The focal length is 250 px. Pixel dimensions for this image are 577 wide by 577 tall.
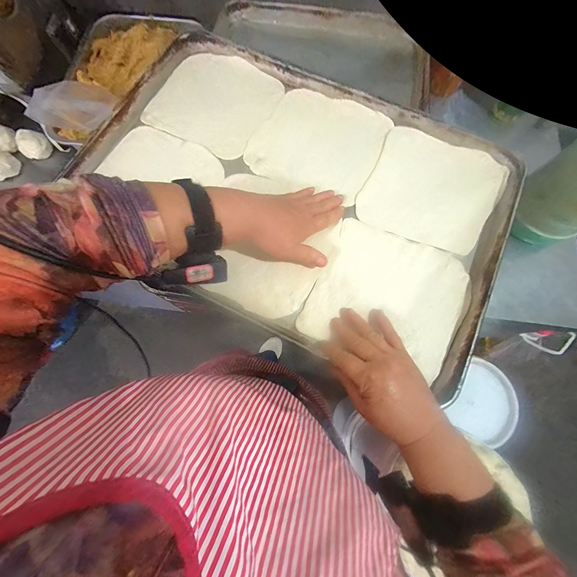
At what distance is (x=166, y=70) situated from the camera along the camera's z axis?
17.09 inches

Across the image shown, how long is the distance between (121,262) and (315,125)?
36.6 centimetres

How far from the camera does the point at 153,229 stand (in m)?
0.220

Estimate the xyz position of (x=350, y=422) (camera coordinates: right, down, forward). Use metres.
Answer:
(0.216, 0.468, 0.888)

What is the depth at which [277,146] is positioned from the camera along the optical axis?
15.91 inches

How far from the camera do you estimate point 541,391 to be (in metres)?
1.264

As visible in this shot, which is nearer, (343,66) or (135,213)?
(135,213)

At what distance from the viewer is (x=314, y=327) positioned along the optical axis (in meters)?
0.336

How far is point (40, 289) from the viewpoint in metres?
0.181

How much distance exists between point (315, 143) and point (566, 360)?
1852 millimetres

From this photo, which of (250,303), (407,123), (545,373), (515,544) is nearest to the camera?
(515,544)

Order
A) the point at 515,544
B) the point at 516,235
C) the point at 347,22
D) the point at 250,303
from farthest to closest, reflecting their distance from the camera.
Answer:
the point at 516,235, the point at 347,22, the point at 250,303, the point at 515,544

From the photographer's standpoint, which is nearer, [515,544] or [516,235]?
[515,544]

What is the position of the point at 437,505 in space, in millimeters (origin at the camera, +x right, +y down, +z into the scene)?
(139, 203, 237)

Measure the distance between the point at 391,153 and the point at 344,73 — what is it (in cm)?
24.6

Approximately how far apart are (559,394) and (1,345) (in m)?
1.897

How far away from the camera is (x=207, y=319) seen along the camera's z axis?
132.3cm

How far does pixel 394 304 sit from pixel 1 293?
36.9 centimetres

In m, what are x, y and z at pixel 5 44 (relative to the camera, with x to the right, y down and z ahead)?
(-0.493, -0.426, 0.443)

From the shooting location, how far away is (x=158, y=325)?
131.4 cm

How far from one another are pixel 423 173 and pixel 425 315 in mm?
220

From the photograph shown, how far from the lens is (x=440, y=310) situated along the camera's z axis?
0.334m

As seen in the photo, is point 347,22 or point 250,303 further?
point 347,22
